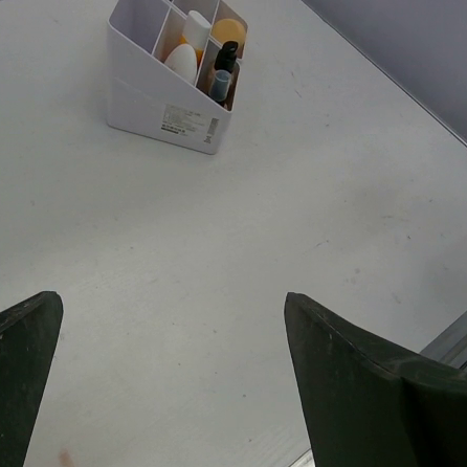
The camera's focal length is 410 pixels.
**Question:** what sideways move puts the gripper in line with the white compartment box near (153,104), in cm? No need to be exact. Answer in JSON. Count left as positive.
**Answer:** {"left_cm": 3}

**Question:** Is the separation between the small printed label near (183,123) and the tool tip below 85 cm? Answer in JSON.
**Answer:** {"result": true}

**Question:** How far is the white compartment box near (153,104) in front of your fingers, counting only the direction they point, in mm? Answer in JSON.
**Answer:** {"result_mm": 342}

